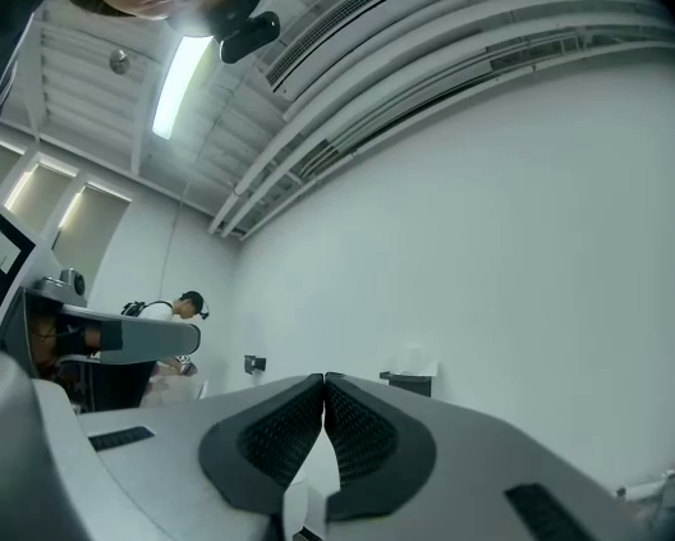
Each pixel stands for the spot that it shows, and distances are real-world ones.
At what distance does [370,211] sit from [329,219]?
368 millimetres

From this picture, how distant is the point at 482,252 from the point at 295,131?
1.427 m

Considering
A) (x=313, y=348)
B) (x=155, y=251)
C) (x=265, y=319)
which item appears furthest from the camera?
(x=155, y=251)

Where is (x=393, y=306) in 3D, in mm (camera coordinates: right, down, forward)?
(253, 162, 857)

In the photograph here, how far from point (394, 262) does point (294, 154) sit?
1216mm

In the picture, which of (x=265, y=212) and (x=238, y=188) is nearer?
(x=238, y=188)

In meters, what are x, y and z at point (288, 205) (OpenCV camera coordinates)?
(-0.548, -0.735, 2.065)

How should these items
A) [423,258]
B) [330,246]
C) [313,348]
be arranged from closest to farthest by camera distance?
[423,258] → [313,348] → [330,246]

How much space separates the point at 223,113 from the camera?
4.339ft

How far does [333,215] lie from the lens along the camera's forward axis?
141.1 centimetres

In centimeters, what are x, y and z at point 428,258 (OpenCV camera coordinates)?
(40.5, -5.1, 81.7)

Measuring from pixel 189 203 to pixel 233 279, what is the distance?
1249 mm

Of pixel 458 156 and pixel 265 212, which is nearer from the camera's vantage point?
pixel 458 156

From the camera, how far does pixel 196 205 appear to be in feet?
7.406

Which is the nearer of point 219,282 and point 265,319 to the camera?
point 265,319

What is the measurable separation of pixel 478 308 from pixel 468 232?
325 mm

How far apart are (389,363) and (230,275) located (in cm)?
255.4

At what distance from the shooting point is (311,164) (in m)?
1.614

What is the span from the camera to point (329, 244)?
1.318 meters

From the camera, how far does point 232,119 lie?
145.0 centimetres

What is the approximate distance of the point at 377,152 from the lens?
1.313 m

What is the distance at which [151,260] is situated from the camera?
1.805 m

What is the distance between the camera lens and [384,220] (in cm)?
106.7
